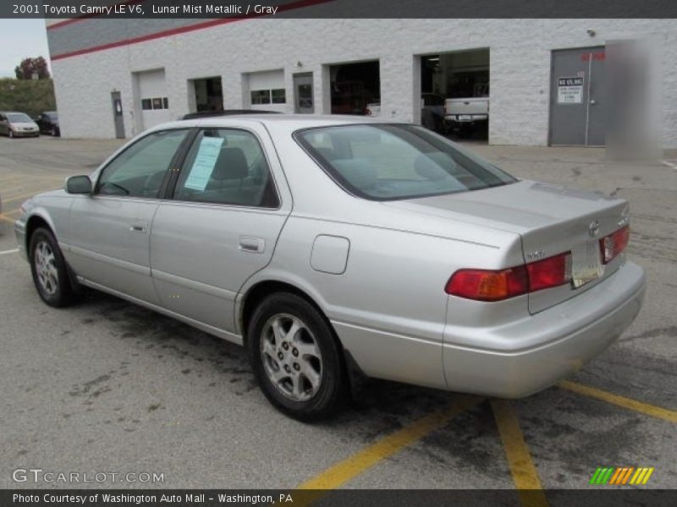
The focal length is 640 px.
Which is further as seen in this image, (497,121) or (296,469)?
(497,121)

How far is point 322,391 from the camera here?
3.20 metres

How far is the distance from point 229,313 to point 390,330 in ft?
3.73

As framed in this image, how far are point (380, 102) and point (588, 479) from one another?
20.1 metres

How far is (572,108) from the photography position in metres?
17.2

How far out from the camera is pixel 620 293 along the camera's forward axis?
127 inches

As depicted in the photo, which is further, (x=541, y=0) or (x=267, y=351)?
(x=541, y=0)

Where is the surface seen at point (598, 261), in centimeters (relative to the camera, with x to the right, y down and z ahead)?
(129, 4, 317)

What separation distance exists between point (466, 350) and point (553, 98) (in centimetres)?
1646

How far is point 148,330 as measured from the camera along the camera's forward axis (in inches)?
190

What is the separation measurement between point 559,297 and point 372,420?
1.19 metres

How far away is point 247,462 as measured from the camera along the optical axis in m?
3.02

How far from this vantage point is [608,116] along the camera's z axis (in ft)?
34.4

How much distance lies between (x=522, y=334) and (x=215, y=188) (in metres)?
2.03

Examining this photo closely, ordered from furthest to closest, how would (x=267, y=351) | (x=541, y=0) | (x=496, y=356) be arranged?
(x=541, y=0) → (x=267, y=351) → (x=496, y=356)

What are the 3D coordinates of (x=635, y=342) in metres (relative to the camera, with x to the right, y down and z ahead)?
(2.02, 0.61, 4.33)

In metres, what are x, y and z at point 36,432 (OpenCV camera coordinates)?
(-1.58, 0.93, 3.33)

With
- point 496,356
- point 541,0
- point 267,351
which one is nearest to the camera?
point 496,356

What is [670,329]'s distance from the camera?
456cm

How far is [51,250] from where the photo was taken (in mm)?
5270

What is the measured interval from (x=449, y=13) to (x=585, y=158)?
6.79m

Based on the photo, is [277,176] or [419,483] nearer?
[419,483]

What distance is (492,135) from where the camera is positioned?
1898 centimetres
